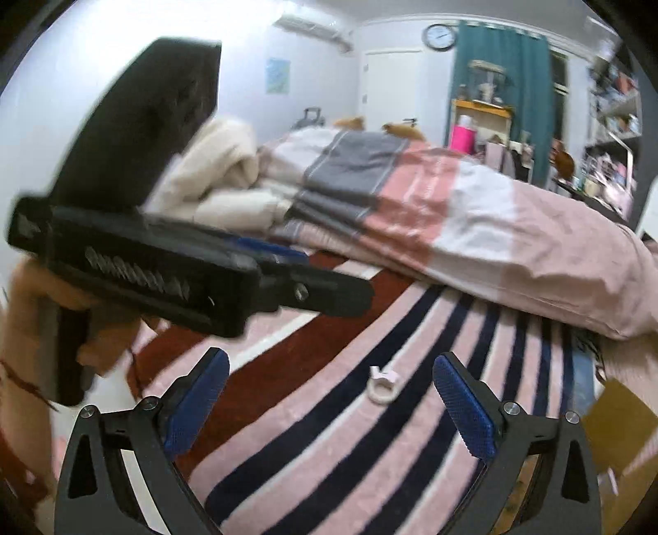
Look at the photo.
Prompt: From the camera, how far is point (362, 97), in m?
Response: approximately 2.783m

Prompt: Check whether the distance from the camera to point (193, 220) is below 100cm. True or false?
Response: true

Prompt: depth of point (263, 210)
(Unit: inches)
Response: approximately 23.2in

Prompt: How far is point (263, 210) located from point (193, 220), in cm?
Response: approximately 22.1cm

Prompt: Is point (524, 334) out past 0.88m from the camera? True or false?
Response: false

